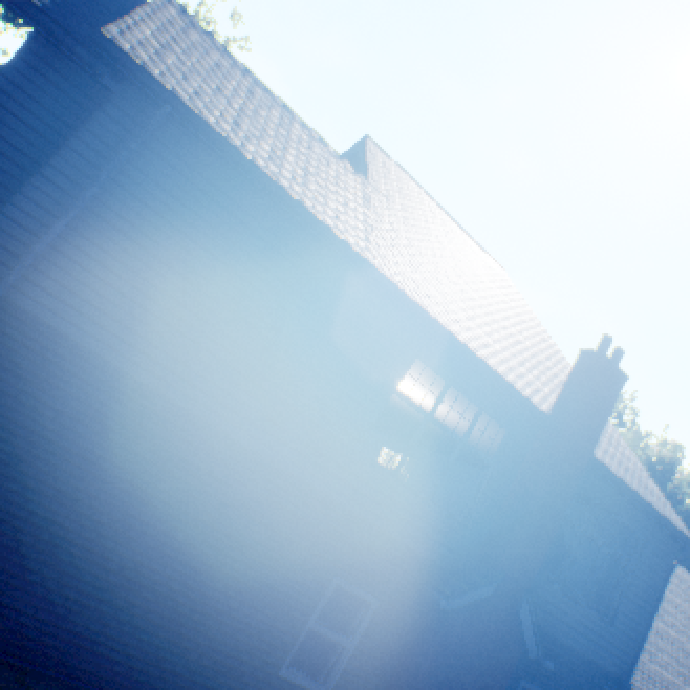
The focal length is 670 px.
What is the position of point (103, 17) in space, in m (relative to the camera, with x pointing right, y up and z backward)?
(-3.54, 4.94, -10.30)

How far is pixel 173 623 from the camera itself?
1062 cm

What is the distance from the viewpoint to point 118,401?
10003mm

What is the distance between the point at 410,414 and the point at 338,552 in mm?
9305

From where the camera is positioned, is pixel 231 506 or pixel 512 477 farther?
pixel 512 477

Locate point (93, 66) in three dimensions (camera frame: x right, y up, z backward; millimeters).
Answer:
(-3271, 3756, -9250)

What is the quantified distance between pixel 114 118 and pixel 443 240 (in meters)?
8.37

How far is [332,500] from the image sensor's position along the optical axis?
11.5m

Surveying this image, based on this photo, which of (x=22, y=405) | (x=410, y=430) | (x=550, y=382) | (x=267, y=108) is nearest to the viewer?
(x=22, y=405)

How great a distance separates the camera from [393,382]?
11859mm

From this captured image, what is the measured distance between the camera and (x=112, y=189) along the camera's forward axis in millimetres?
9673

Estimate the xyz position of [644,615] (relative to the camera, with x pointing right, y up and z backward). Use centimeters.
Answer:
(695, -616, -1526)

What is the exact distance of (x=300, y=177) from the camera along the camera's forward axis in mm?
11289

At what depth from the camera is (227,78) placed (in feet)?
38.4

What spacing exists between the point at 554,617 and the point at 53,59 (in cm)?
1336

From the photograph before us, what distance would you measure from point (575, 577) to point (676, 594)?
247 inches

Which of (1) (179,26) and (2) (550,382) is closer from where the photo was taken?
(1) (179,26)

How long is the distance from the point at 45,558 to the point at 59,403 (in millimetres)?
1982

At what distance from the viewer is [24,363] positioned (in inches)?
373

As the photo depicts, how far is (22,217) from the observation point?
30.4 ft

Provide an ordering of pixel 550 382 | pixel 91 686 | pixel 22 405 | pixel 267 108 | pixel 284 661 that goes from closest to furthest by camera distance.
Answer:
1. pixel 22 405
2. pixel 91 686
3. pixel 284 661
4. pixel 267 108
5. pixel 550 382

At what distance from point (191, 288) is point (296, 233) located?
5.94ft

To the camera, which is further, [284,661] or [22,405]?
[284,661]
